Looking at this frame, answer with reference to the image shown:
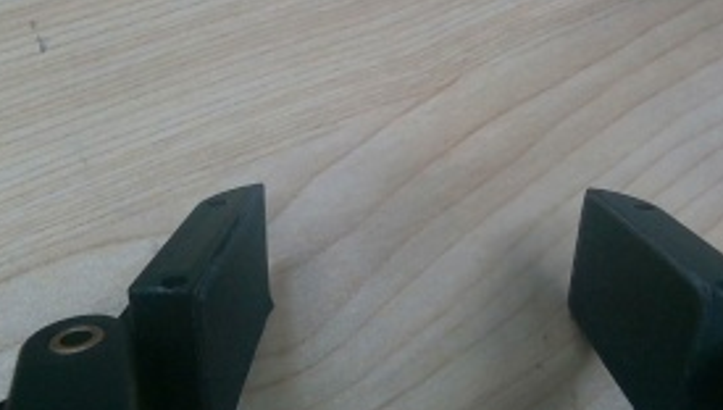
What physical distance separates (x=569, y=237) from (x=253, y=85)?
0.078 metres

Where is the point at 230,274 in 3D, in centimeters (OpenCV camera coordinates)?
(-1.7, 0.9, 7.5)

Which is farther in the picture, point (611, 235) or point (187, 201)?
point (187, 201)

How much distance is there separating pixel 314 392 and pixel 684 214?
0.083 metres

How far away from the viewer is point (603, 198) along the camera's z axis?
8.7 cm

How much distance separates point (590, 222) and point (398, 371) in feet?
0.137

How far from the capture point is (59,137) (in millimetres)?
127

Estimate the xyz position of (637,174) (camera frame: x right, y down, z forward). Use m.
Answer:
(0.059, -0.006, 0.121)

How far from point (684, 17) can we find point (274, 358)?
0.431ft

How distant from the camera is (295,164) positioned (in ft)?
0.403

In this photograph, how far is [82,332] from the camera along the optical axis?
0.066m

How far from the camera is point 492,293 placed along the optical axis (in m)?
0.108

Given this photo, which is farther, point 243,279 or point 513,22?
point 513,22

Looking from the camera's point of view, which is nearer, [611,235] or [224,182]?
[611,235]

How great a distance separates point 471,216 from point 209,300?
2.52 inches

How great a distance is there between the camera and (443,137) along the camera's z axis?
12.6cm

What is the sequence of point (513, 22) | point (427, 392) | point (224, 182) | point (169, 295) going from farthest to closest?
point (513, 22) > point (224, 182) > point (427, 392) > point (169, 295)

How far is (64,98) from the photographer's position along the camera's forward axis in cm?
13.2

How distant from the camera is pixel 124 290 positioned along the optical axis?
10.9 cm

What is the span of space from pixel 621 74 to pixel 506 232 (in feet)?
0.175

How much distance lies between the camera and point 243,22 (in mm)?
144

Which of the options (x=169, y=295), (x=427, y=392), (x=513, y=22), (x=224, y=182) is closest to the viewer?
(x=169, y=295)

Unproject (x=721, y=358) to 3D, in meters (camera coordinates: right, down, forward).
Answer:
(0.043, 0.018, 0.066)
